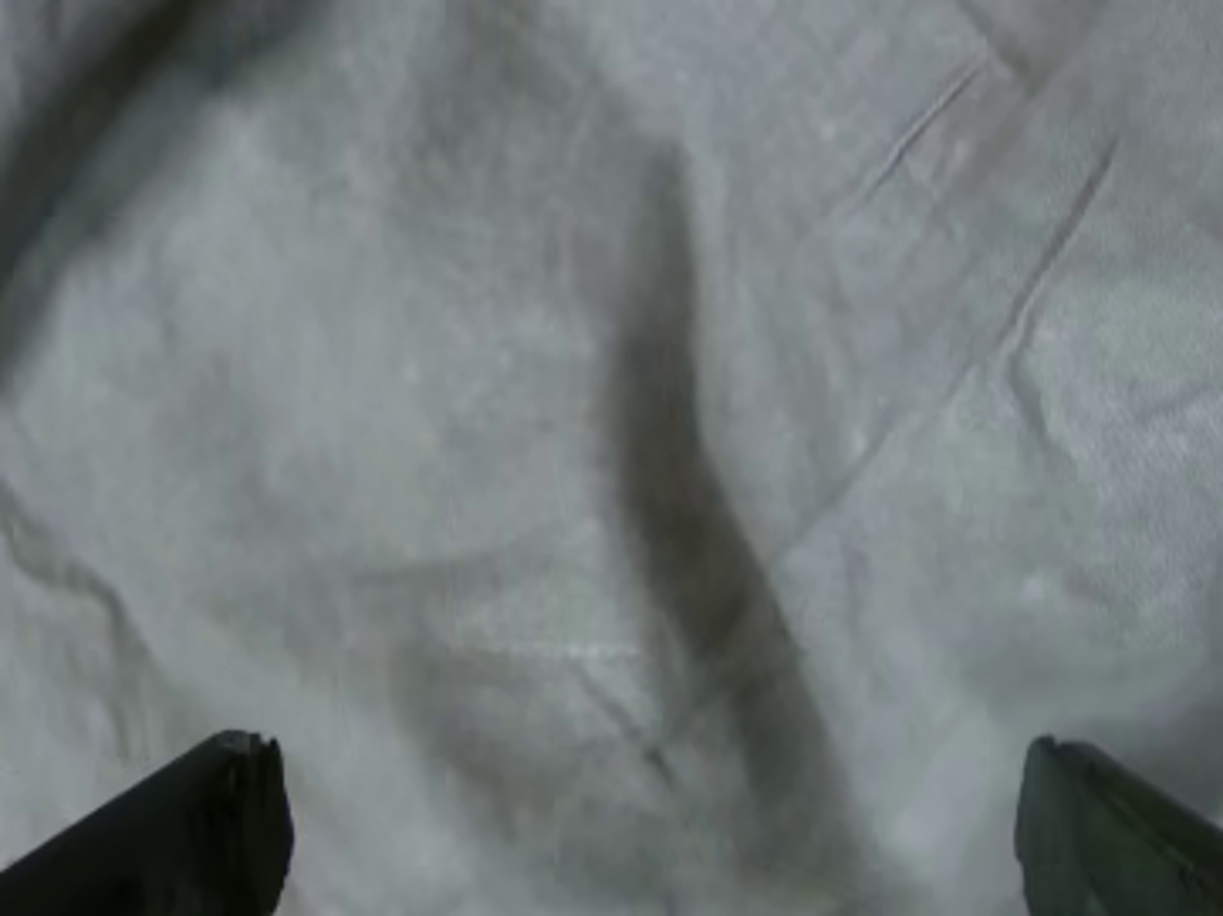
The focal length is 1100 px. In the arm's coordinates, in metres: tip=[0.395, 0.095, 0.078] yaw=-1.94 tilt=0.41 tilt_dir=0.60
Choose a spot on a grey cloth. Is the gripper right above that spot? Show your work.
Grey cloth: pixel (650, 305)
Where the gripper would land: (837, 502)
Offset right in the picture ≈ -0.032 m
Offset up in the picture ≈ 0.030 m
Picture right, in the arm's axes = (cos(yaw), sin(yaw)) = (cos(-1.94), sin(-1.94)) = (-0.361, -0.933)
Picture up, in the arm's axes = (-sin(yaw), cos(yaw)) = (0.933, -0.361)
Move = offset right × picture right + offset up × picture up = -0.032 × (-0.361, -0.933) + 0.030 × (0.933, -0.361) = (0.040, 0.019) m
Goal = tip + move = (0.395, 0.095) + (0.040, 0.019) = (0.435, 0.114) m
Distance to move = √(0.040² + 0.019²) = 0.044 m
Lined up (within 0.02 m)? 0.044 ≥ 0.02, so no
